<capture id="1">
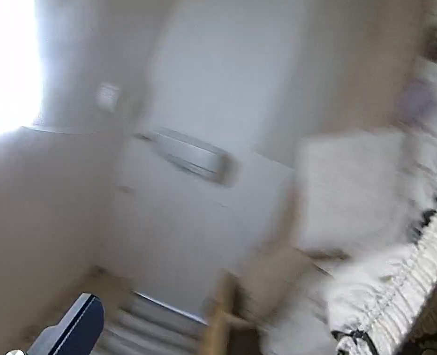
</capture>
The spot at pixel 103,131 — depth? around 1.054 m
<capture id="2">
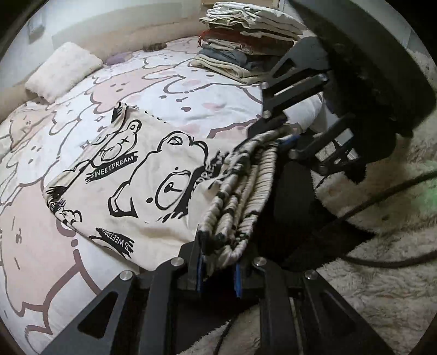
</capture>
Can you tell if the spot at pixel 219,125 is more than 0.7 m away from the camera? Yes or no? no
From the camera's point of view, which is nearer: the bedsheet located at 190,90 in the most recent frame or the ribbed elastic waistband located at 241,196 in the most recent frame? the ribbed elastic waistband
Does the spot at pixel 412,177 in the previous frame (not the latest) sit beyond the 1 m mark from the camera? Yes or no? no
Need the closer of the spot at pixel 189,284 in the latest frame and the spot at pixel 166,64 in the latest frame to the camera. the spot at pixel 189,284 in the latest frame
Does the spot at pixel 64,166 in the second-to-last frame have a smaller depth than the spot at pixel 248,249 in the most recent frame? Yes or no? no
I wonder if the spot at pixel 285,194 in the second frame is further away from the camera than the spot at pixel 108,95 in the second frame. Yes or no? no
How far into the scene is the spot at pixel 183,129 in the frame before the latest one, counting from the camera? around 1.246 m
